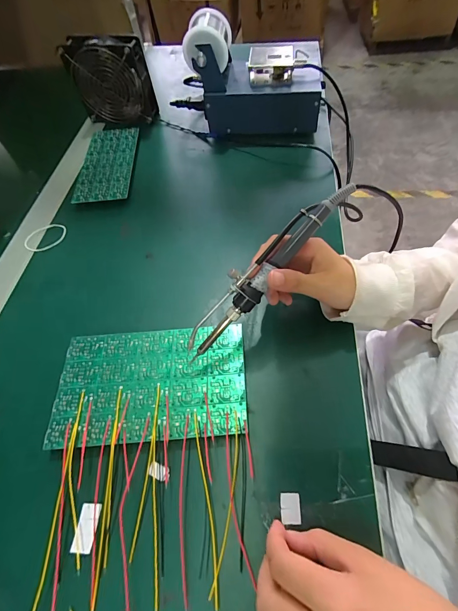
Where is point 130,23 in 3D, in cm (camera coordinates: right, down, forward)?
(-19.8, -57.5, 61.6)

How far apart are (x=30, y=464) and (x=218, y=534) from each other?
0.18 meters

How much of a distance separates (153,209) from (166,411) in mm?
288

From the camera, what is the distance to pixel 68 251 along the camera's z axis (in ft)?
1.39

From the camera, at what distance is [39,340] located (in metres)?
0.36

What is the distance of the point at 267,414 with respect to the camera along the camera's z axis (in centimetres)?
29.1

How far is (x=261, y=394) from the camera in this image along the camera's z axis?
11.90 inches

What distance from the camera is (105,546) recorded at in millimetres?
261

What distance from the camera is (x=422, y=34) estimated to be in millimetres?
1764

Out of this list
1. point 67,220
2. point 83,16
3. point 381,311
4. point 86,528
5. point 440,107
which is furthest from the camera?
point 440,107

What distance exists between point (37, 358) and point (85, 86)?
0.44m

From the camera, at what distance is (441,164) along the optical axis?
141.5 centimetres

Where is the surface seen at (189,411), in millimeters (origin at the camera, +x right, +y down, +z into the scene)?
(-33, 92, 291)

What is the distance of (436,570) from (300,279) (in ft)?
0.95

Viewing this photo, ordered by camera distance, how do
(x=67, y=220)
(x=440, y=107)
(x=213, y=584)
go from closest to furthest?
(x=213, y=584) < (x=67, y=220) < (x=440, y=107)

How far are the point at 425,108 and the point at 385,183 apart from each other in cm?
68.0

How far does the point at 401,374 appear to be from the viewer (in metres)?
0.34

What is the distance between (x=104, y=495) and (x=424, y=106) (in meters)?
2.21

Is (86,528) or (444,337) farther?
(444,337)

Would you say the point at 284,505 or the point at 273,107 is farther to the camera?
the point at 273,107

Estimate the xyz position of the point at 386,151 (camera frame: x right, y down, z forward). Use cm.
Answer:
(79.6, -77.6, 146.7)

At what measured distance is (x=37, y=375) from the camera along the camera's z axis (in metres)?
0.34

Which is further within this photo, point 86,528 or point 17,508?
point 17,508
